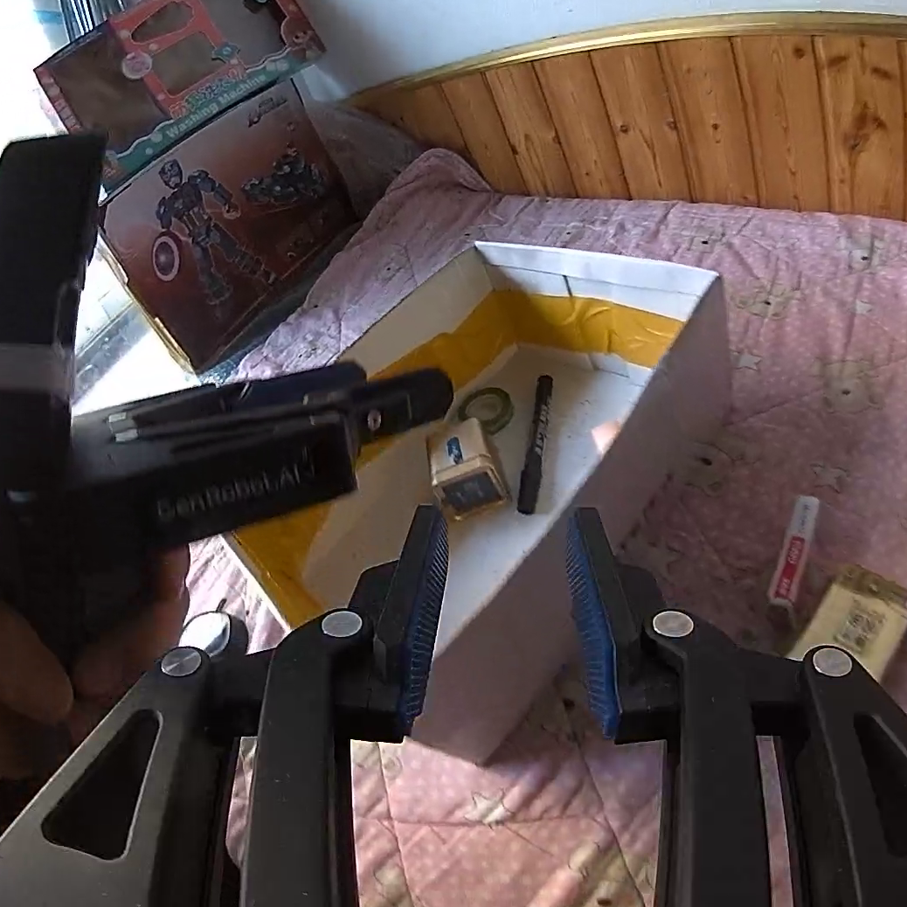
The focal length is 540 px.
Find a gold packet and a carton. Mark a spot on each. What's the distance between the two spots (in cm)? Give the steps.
Gold packet: pixel (859, 617), depth ≈ 21.4 cm
Carton: pixel (468, 473), depth ≈ 36.2 cm
Gap across the image ≈ 21.6 cm
Depth gap = 36.2 − 21.4 = 14.8 cm
Total distance = √(gap across the image² + depth gap²) = √(21.6² + 14.8²) = 26.2 cm
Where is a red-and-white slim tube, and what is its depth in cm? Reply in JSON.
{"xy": [792, 557], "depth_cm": 24.5}
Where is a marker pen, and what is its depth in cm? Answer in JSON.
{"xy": [535, 442], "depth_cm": 41.0}
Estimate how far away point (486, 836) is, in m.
0.215
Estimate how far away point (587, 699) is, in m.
0.263
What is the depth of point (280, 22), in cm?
75.8
